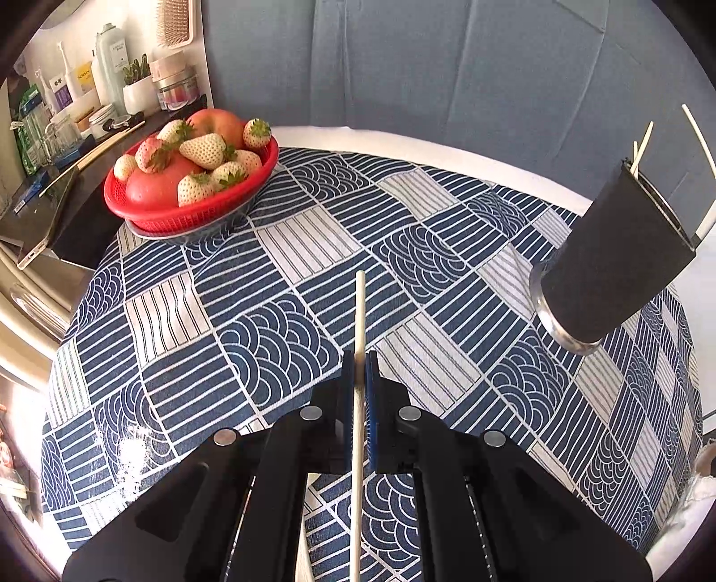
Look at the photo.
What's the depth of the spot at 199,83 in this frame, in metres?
0.297 m
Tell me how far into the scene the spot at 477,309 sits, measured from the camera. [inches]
8.7 in
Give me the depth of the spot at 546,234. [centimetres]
29.5 cm
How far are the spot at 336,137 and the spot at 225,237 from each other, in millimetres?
240 mm
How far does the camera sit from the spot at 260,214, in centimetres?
25.4 cm
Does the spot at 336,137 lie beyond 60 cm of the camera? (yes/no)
no
